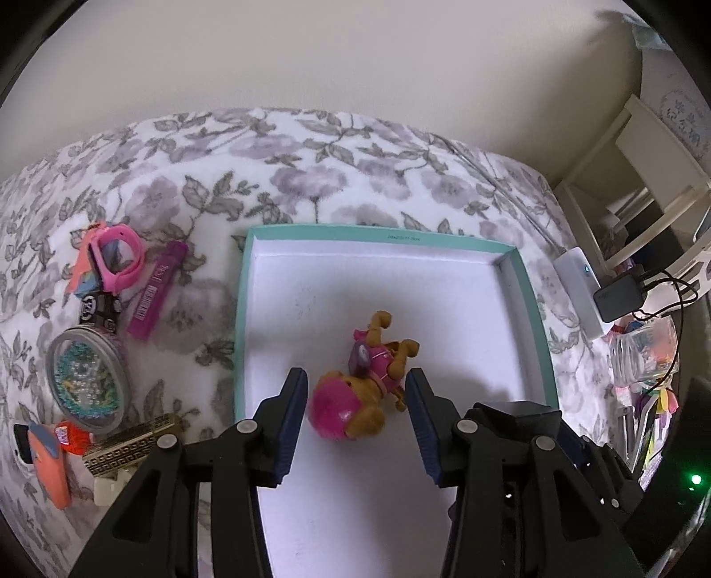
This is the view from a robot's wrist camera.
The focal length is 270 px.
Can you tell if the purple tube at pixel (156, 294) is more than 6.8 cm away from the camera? Yes
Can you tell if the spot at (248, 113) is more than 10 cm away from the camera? Yes
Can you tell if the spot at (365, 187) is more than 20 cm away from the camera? Yes
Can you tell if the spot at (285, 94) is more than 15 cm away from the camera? Yes
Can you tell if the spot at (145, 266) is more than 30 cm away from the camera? No
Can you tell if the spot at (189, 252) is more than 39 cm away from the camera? No
